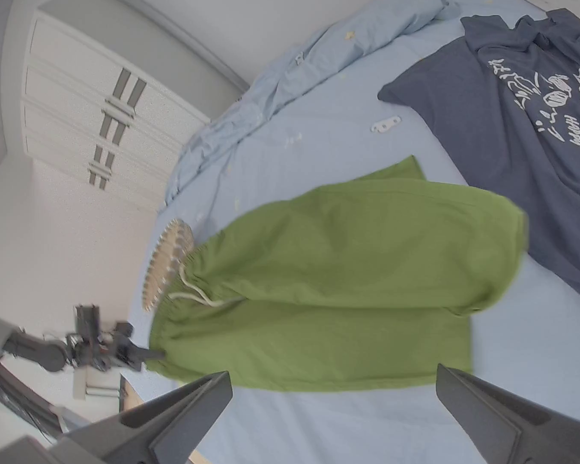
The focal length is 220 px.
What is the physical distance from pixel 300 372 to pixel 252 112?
0.77 metres

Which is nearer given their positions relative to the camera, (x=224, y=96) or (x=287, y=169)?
(x=287, y=169)

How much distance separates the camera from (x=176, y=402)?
5.8cm

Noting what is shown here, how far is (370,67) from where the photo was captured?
0.45 m

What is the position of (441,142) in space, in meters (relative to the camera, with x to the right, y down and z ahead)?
(0.188, -0.122, 0.237)

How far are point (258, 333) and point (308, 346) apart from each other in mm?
70

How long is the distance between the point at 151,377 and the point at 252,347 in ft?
1.88

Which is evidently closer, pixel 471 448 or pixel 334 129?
pixel 471 448

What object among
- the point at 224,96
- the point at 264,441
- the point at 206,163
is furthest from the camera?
the point at 224,96

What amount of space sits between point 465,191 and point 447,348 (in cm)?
13.7

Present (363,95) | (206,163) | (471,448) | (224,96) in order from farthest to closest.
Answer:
(224,96)
(206,163)
(363,95)
(471,448)

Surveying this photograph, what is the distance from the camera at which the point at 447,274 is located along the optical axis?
15.7cm

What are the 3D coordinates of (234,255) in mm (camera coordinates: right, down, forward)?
(-85, 34, 336)

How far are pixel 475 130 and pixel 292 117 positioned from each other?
1.504 feet

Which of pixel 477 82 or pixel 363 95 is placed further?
pixel 363 95

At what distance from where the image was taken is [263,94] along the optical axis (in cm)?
70.1

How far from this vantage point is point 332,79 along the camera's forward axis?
541 millimetres

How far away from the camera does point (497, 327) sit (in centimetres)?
12.3

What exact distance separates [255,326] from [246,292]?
0.171ft

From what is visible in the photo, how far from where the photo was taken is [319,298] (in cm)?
22.5

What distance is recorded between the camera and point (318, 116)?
0.48 m

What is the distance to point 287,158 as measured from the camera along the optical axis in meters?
0.48

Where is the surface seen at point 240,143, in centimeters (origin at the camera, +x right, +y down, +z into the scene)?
(-17.3, -30.3, 75.5)
